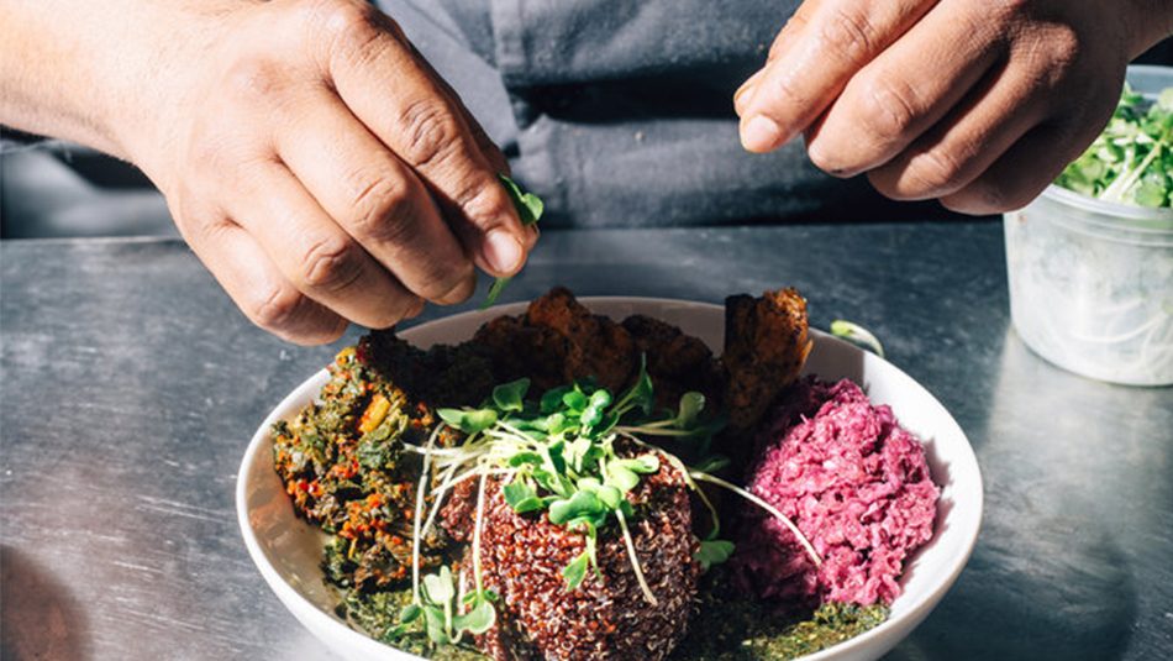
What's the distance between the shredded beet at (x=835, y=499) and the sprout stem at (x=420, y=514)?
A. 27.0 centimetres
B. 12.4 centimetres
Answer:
B.
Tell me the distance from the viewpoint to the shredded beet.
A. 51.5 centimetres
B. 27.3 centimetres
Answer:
A.
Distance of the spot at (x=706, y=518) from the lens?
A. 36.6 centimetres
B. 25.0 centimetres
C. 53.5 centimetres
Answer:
C.
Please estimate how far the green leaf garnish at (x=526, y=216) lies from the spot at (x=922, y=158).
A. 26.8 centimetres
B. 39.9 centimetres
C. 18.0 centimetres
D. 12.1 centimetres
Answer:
D.
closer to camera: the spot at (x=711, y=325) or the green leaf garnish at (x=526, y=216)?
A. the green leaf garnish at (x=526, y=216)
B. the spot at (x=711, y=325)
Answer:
A.
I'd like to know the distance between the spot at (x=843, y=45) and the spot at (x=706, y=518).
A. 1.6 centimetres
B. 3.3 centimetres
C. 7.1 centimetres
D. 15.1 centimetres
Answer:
D.
